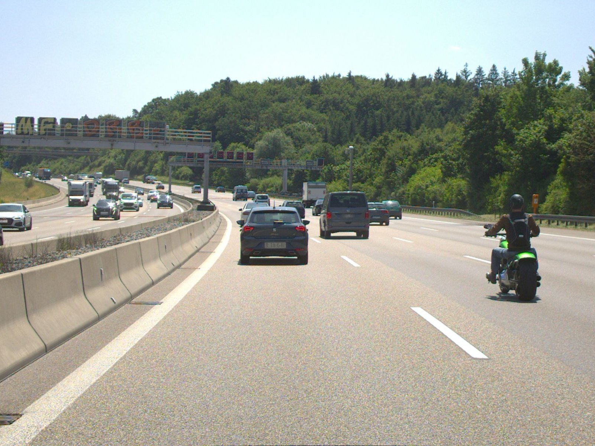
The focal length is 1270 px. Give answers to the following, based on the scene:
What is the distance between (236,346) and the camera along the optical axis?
13417 millimetres

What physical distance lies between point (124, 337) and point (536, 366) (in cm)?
472

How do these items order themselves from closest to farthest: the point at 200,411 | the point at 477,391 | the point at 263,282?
1. the point at 200,411
2. the point at 477,391
3. the point at 263,282

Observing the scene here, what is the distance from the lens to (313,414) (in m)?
9.04

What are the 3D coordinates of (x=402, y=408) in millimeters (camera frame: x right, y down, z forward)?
(773, 1359, 9388)

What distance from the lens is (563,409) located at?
932 cm

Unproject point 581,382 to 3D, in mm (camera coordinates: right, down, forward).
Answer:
(2405, 1340, 10774)

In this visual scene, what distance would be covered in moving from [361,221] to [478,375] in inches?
1607

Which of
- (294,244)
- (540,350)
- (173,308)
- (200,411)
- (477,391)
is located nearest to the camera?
(200,411)

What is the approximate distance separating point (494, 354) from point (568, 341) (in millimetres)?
1540

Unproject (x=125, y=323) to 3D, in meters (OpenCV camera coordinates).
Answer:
(-2.13, 1.23, 15.84)

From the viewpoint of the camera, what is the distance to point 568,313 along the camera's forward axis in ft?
57.1

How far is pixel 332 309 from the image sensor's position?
1799 cm

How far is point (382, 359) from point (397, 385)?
1.75m

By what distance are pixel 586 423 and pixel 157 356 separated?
503 centimetres

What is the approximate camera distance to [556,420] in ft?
29.2

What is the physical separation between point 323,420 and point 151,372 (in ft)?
9.41

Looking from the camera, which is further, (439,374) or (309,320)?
(309,320)

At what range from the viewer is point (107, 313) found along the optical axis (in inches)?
637

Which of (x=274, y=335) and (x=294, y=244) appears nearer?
(x=274, y=335)

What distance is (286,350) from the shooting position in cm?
1301

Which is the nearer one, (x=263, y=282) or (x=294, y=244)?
(x=263, y=282)

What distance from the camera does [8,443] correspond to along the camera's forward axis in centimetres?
800
